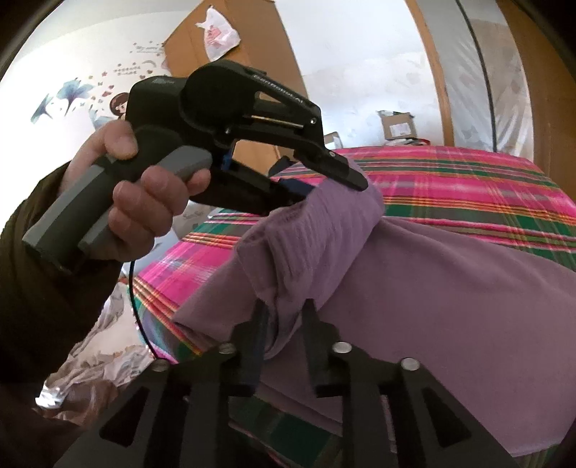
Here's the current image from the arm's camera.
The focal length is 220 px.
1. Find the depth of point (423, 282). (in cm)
Point (423, 282) sits about 14.3 cm away.
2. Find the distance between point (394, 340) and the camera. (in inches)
Somewhere near 4.7 in.
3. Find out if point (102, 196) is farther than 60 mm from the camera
Yep
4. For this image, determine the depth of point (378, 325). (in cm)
13.1 cm from the camera.
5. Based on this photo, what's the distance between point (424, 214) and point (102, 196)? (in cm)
Somewhere around 31.0 cm.
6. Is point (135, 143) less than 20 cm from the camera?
Yep
